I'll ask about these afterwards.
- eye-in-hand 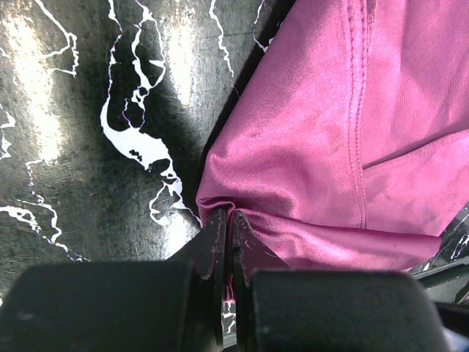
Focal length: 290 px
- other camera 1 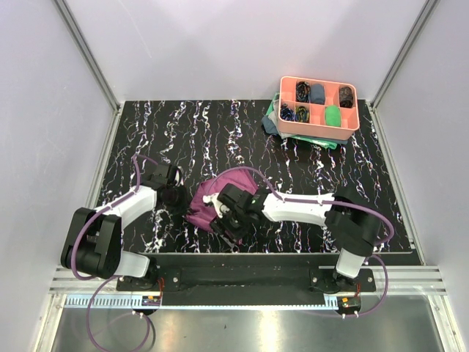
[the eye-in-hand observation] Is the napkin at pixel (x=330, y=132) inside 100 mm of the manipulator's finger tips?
Yes.
